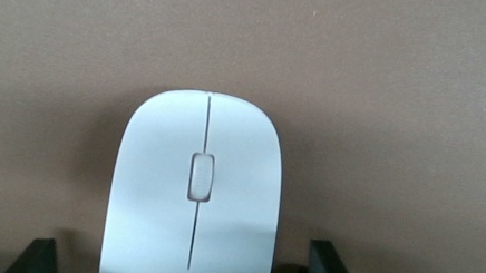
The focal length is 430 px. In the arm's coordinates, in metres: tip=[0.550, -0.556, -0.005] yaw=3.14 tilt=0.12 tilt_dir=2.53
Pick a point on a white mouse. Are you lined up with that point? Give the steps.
White mouse: pixel (190, 227)
Where the gripper would land: (183, 250)
Gap right in the picture: about 0.002 m
Gap up in the picture: about 0.017 m
Picture right, in the arm's axes = (cos(yaw), sin(yaw)) = (cos(3.14), sin(3.14)) = (-1.000, 0.002)
Picture up, in the arm's axes = (-sin(yaw), cos(yaw)) = (-0.002, -1.000)
Move = gap right * picture right + gap up * picture up = 0.002 * (-1.000, 0.002) + 0.017 * (-0.002, -1.000) = (-0.002, -0.017) m
Goal = tip + move = (0.550, -0.556) + (-0.002, -0.017) = (0.548, -0.573) m
Distance to move = sqrt((-0.002)^2 + (-0.017)^2) = 0.017 m
Lined up (within 0.02 m)? 0.017 < 0.02, so yes
